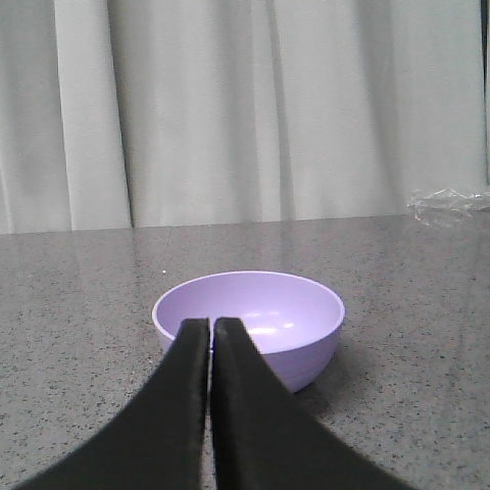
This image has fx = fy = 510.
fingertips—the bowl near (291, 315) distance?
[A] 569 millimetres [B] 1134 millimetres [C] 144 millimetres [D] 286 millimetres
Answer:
D
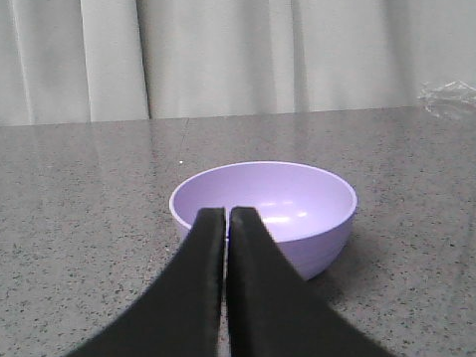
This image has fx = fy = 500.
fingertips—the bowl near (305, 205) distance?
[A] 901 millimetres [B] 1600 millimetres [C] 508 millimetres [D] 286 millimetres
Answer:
D
